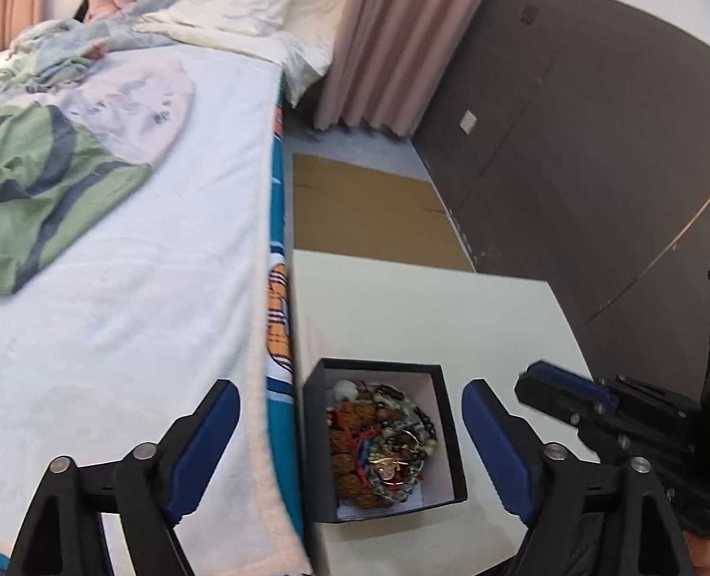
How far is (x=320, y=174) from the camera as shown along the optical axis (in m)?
1.285

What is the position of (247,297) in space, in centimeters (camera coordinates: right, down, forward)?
(-10.2, 0.9, 30.3)

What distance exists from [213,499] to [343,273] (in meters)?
0.264

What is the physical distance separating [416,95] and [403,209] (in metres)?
0.701

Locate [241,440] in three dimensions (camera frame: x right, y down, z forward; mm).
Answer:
(-86, 116, 223)

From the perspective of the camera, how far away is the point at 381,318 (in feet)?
1.149

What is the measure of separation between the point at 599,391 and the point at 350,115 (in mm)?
1668

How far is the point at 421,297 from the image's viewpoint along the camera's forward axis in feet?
1.278

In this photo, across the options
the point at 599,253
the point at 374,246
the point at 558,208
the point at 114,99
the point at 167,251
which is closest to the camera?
the point at 167,251

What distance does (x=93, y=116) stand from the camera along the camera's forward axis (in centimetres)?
32.8

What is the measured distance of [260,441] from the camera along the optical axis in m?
0.229

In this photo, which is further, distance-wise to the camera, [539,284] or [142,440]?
[539,284]

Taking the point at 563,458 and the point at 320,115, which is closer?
the point at 563,458

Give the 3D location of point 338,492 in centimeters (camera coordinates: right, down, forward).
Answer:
(-1.1, 14.4, 20.1)

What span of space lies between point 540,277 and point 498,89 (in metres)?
0.814

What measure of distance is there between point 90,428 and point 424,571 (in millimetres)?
292

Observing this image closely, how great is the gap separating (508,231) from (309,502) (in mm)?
1107

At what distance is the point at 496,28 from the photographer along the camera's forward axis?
3.471 feet

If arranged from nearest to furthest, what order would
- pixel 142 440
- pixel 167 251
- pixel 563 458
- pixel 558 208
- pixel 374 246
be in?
pixel 563 458
pixel 142 440
pixel 167 251
pixel 558 208
pixel 374 246

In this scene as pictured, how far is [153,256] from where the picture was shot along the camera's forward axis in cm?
29.0

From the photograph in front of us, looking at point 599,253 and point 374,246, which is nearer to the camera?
point 599,253

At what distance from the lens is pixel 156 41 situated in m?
0.704

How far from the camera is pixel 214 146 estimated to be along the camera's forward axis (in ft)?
1.441
